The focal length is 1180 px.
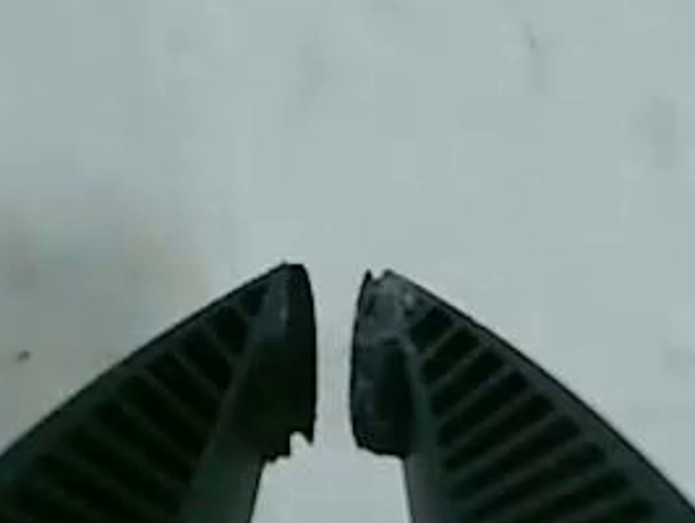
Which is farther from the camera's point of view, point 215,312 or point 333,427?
point 333,427

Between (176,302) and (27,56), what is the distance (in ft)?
0.117

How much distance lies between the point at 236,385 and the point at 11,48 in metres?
0.058

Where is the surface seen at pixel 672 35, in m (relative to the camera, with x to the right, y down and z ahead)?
(0.049, -0.034, 0.178)

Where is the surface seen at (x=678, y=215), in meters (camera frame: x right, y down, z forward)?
(0.049, -0.007, 0.177)

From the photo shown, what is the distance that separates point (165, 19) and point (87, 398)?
60 mm

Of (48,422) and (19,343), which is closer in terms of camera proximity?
(48,422)

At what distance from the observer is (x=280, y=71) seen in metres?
0.156

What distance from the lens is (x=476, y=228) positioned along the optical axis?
16.5 centimetres

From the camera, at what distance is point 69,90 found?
0.147 metres

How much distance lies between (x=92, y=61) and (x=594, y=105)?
0.073 metres

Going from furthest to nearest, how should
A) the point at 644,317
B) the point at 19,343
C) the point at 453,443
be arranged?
1. the point at 644,317
2. the point at 19,343
3. the point at 453,443

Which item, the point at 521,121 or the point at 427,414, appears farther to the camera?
the point at 521,121

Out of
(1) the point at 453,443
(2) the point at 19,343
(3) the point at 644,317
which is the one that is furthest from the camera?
(3) the point at 644,317

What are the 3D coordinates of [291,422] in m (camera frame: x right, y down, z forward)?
(-0.006, 0.017, 0.125)

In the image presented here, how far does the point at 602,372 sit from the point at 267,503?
2.04 inches

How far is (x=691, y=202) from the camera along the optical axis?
0.178 m

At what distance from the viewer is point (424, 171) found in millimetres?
163

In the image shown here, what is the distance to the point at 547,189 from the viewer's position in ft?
0.556

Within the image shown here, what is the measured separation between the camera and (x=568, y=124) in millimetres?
171

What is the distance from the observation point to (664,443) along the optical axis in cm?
17.4

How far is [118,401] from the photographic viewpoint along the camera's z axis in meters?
0.109
